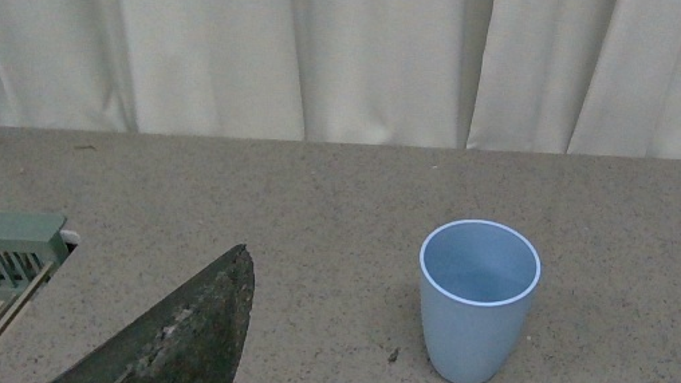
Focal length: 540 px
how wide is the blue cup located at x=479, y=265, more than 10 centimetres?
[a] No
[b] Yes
a
